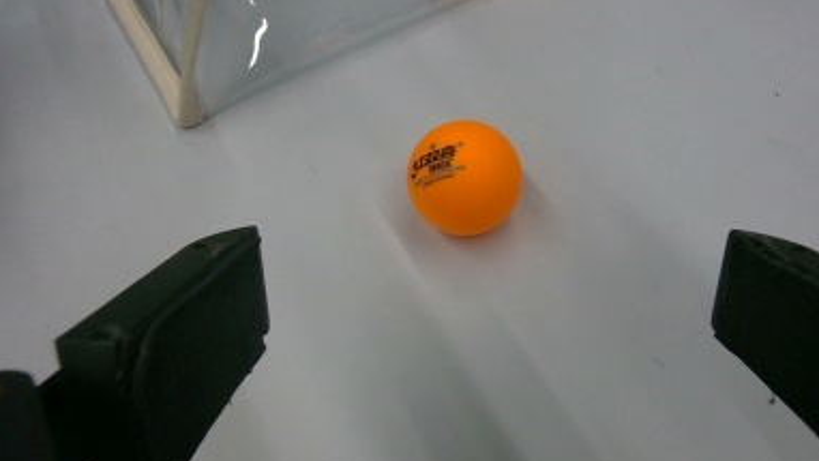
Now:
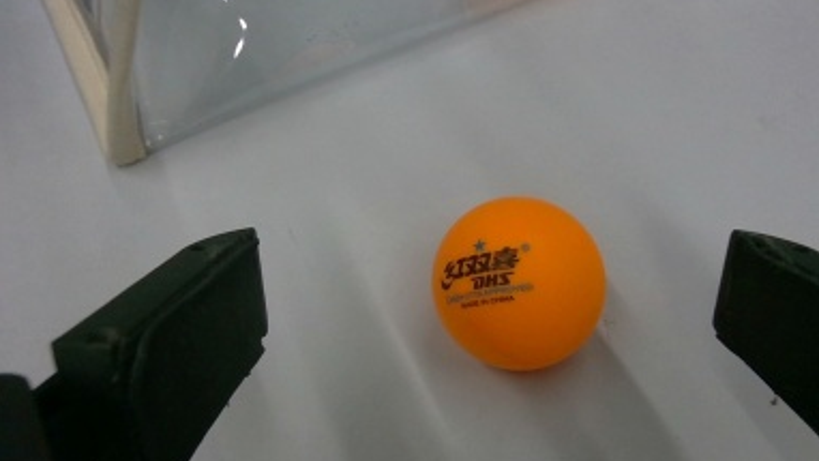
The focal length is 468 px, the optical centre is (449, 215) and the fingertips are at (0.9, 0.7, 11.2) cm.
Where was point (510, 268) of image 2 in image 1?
[451, 156]
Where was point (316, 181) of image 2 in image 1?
[327, 132]
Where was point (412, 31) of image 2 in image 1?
[393, 20]
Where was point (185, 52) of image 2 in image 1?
[224, 46]
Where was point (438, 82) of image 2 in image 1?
[413, 57]
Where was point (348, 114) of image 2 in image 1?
[347, 84]
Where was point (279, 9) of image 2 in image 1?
[292, 10]
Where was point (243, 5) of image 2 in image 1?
[266, 8]
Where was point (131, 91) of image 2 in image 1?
[197, 70]
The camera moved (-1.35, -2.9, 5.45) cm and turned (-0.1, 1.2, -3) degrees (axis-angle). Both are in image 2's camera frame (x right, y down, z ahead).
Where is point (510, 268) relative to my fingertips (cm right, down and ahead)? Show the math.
In image 1: (451, 156)
Lens distortion: small
With the camera's turn undone = (451, 156) rotated by (0.1, -1.2, 3) degrees = (444, 155)
Parallax in y = 155 − 268 = -113 px
Pixels from centre = 155 − 215 = -60 px
Depth = (focal length × move down − pixels from centre × move ahead) / parallax = (468 × (-2.9) − (-60) × 5.45) / (-113) = (-1357.2 − (-327)) / (-113) = -1030.2 / (-113) = 9.1 cm
Right of the camera = (x − centre x) × depth / focal length = (510 − 449) × 9.1 / 468 = 1.2 cm
Down from the camera = (y − centre y) × depth / focal length = (268 − 215) × 9.1 / 468 = 1.0 cm
Offset = (right, down, depth) − fingertips = (1.2, 1.0, 9.1) − (0.9, 0.7, 11.2) = (0.3, 0.3, -2.1) cm
Would closing now pinch that exact spot? yes
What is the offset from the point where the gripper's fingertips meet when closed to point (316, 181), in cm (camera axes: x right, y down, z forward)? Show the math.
In image 1: (327, 132)
Lens distortion: small
With the camera's turn undone = (327, 132) rotated by (0.1, -1.2, 3) degrees = (321, 124)
Parallax in y = 124 − 181 = -57 px
Pixels from centre = 124 − 215 = -91 px
Depth = (focal length × move down − pixels from centre × move ahead) / parallax = (468 × (-2.9) − (-91) × 5.45) / (-57) = (-1357.2 − (-495.95)) / (-57) = -861.25 / (-57) = 15.1 cm
Right of the camera = (x − centre x) × depth / focal length = (316 − 449) × 15.1 / 468 = -4.3 cm
Down from the camera = (y − centre y) × depth / focal length = (181 − 215) × 15.1 / 468 = -1.1 cm
Offset = (right, down, depth) − fingertips = (-4.3, -1.1, 15.1) − (0.9, 0.7, 11.2) = (-5.2, -1.8, 3.9) cm
Would closing now pinch that exact spot? no
